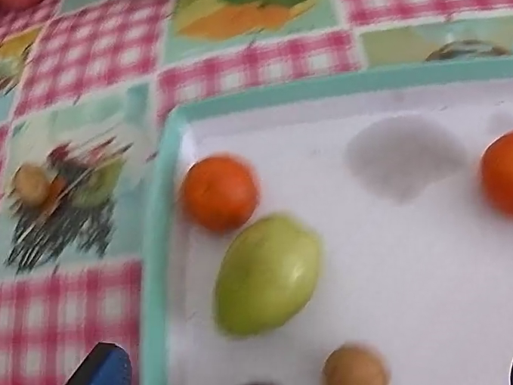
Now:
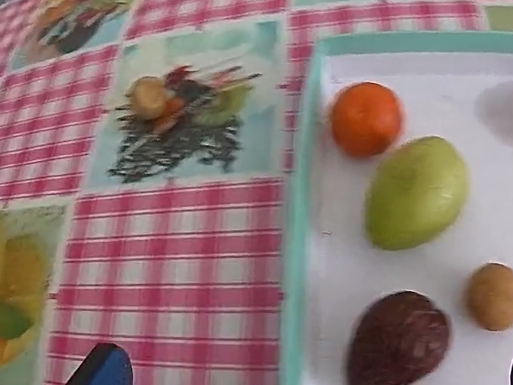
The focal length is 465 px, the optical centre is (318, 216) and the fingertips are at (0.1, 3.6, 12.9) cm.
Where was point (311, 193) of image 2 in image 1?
[169, 280]
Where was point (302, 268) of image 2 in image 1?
[161, 360]
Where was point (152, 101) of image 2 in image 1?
[33, 189]
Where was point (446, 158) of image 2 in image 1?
[287, 238]
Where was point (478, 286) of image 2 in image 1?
[333, 371]
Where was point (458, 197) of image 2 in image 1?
[310, 273]
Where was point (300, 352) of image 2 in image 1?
out of view
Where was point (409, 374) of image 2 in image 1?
out of view
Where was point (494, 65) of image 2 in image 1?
[367, 104]
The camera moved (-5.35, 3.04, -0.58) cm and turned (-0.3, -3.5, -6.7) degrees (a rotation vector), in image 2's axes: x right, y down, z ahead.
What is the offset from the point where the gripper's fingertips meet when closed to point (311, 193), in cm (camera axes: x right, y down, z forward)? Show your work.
In image 1: (169, 280)
Lens distortion: small
Corrected for the turn = (169, 280) rotated by (0.3, 3.5, 6.7) degrees = (194, 261)
Shift in x = 194 − 311 = -117 px
Pixels from centre = 194 − 318 = -124 px
Depth = (focal length × move right − pixels from centre × move ahead) / shift = (465 × (-5.35) − (-124) × (-0.58)) / (-117) = (-2487.75 − 71.92) / (-117) = -2559.67 / (-117) = 21.9 cm
Right of the camera = (x − centre x) × depth / focal length = (311 − 318) × 21.9 / 465 = -0.3 cm
Down from the camera = (y − centre y) × depth / focal length = (193 − 216) × 21.9 / 465 = -1.1 cm
Offset = (right, down, depth) − fingertips = (-0.3, -1.1, 21.9) − (0.1, 3.6, 12.9) = (-0.4, -4.7, 9.0) cm
Is that point where the fingertips would close? no
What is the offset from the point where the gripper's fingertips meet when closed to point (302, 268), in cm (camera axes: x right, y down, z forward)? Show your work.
In image 1: (161, 360)
Lens distortion: too large to triangulate
Depth ≈ 18.5 cm
Right of the camera = (x − centre x) × depth / focal length = (302 − 318) × 18.5 / 465 = -0.6 cm
Down from the camera = (y − centre y) × depth / focal length = (268 − 216) × 18.5 / 465 = 2.1 cm
Offset = (right, down, depth) − fingertips = (-0.6, 2.1, 18.5) − (0.1, 3.6, 12.9) = (-0.7, -1.5, 5.6) cm
Is that point where the fingertips would close? no
